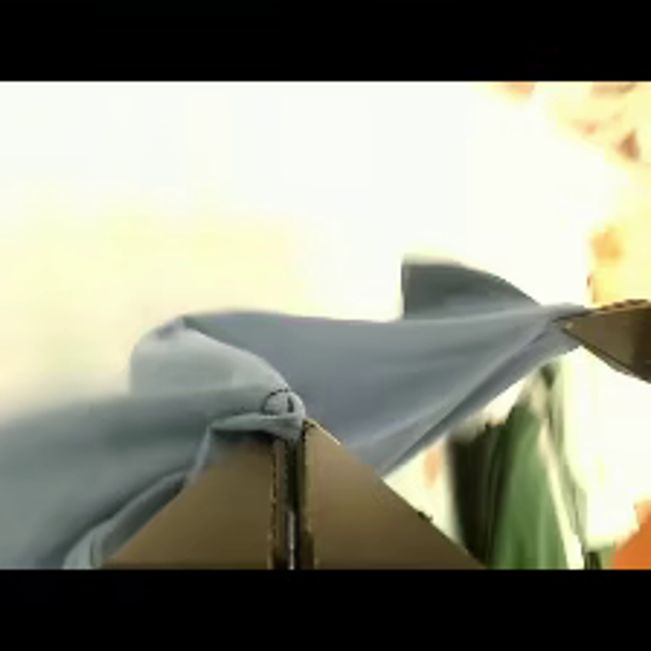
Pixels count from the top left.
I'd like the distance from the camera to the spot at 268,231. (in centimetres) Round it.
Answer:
Depth: 62 cm.
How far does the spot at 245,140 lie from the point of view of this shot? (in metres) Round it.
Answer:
Roughly 0.61 m from the viewpoint.
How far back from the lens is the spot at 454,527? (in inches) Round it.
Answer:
28 in or so.
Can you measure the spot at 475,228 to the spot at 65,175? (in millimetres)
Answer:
Roughly 649 mm.
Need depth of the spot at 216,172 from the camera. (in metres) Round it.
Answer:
Depth: 0.57 m.
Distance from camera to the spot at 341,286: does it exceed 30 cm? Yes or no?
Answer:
yes
